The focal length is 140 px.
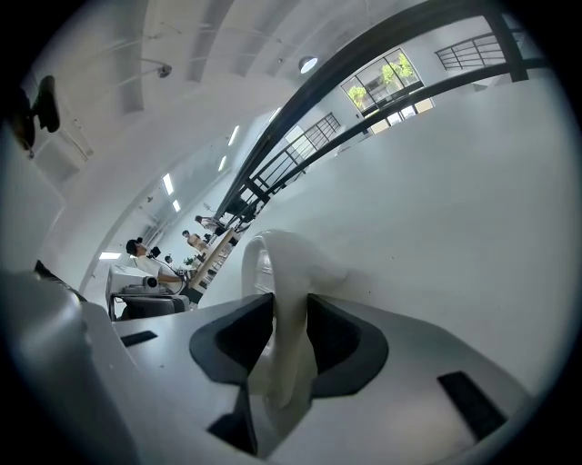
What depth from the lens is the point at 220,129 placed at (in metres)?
2.152

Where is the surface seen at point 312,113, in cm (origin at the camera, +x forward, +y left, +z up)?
(411.1, -75.1, 433.2)

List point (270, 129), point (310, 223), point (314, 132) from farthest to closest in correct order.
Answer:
point (314, 132), point (270, 129), point (310, 223)

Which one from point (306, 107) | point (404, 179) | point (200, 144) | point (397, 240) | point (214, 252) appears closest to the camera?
point (397, 240)

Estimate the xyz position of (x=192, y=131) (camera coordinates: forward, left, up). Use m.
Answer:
(1.762, 1.723, 1.733)

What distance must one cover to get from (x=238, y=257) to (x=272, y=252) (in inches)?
13.31

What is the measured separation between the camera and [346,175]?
26.2cm

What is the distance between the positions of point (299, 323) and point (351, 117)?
6.176 metres

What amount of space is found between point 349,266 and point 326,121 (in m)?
5.810

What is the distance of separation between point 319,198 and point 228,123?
320.2cm

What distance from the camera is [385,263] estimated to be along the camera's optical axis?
0.098 meters

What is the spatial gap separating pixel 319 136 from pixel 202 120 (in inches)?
134.99

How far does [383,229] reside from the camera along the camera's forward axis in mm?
120

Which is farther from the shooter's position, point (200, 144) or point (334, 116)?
point (334, 116)

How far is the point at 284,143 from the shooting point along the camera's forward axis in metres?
4.265

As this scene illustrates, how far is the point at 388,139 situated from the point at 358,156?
7.9 cm

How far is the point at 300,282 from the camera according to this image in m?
0.107

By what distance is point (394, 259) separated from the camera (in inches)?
3.72

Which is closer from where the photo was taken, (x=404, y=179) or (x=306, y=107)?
(x=404, y=179)

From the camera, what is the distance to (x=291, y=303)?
10.2 cm

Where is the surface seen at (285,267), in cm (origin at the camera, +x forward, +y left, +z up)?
(10.8, 0.5, -2.9)

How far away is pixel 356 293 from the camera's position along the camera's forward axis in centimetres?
10.0

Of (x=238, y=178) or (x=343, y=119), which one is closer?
(x=238, y=178)
